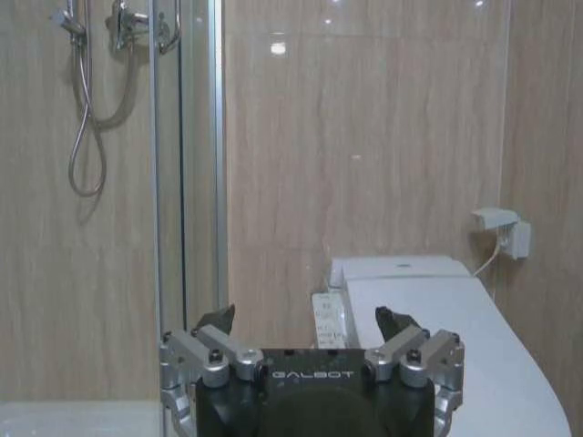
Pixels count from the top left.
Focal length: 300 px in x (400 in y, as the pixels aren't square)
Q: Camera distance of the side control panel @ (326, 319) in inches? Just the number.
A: 32
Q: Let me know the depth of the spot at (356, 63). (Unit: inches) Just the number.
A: 43
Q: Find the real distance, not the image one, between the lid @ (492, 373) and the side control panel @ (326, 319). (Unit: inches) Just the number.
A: 15
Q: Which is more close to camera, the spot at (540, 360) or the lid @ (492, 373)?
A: lid @ (492, 373)
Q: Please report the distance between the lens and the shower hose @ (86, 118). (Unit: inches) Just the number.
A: 41
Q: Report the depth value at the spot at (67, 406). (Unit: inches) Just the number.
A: 41
